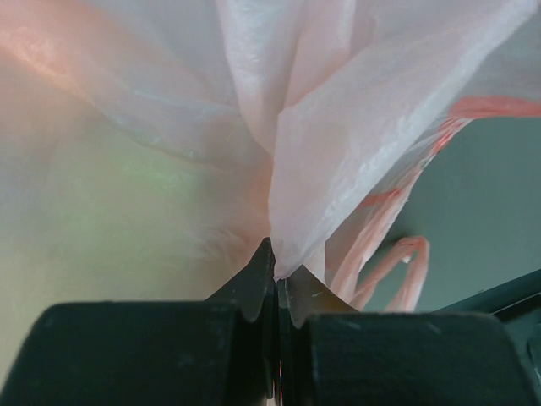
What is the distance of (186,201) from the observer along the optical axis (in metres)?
0.216

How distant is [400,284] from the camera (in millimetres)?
283

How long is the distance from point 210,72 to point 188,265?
0.405ft

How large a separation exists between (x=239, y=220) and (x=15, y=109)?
0.144 m

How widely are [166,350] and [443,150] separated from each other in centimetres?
30.5

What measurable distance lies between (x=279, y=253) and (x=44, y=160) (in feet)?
0.533

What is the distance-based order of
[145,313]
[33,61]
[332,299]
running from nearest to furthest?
1. [145,313]
2. [332,299]
3. [33,61]

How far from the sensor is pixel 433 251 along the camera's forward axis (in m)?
0.294

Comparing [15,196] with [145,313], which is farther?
[15,196]

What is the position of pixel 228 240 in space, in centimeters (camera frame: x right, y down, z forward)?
(-3.1, 2.5, 22.1)

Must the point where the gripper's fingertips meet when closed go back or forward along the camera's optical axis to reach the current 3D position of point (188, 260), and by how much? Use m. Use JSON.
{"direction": "forward", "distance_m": 0.071}

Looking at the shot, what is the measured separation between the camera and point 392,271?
0.919ft

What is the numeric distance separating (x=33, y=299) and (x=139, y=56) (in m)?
0.159

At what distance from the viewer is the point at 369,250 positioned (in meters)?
0.233

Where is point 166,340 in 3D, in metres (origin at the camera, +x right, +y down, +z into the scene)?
(-0.011, 0.014, 0.033)

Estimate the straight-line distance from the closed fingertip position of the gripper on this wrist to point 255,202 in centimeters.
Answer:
7.0

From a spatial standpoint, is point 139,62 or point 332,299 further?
point 139,62

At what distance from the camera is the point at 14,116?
187mm

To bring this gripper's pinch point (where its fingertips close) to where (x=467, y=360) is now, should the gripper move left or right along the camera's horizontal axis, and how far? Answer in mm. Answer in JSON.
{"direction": "right", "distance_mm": 18}

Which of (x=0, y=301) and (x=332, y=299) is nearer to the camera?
(x=332, y=299)

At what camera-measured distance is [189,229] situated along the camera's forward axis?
0.219 m

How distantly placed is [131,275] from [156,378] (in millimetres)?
202

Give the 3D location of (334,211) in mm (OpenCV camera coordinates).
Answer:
(22, 3, 125)

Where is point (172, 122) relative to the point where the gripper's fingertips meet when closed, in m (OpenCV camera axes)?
(-0.063, -0.068, 0.050)

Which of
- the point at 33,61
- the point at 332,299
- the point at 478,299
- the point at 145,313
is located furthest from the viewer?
the point at 478,299

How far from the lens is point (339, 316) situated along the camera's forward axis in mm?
35

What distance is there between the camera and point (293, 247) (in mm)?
118
